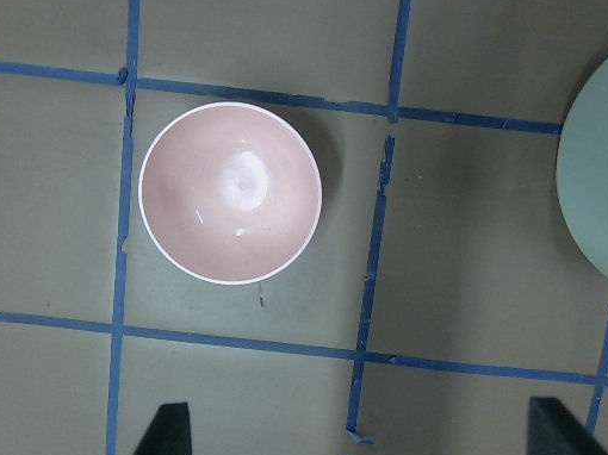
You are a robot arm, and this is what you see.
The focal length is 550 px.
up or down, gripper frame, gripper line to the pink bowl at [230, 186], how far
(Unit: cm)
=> Up: 4.7 cm.
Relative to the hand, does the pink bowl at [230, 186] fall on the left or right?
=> Left.
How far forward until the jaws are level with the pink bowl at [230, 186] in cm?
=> 35.0 cm.
